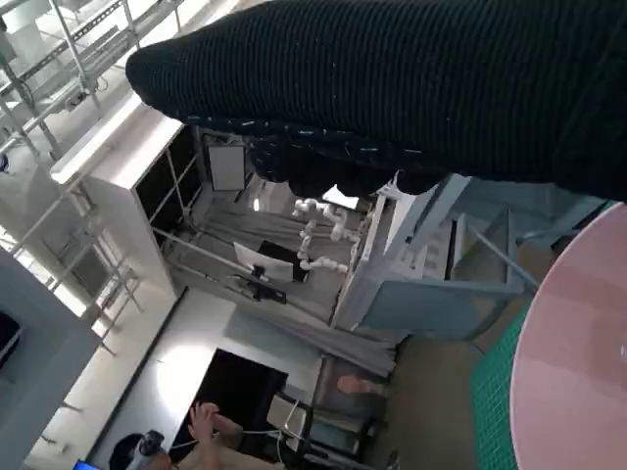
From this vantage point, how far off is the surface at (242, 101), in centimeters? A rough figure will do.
8 cm.
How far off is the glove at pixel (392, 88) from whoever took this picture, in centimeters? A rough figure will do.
7 cm.
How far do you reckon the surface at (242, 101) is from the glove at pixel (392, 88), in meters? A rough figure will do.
0.03 m.
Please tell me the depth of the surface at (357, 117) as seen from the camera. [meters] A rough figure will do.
0.07 m.
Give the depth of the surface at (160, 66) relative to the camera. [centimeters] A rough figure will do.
8 cm.
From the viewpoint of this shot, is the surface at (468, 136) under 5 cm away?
No.
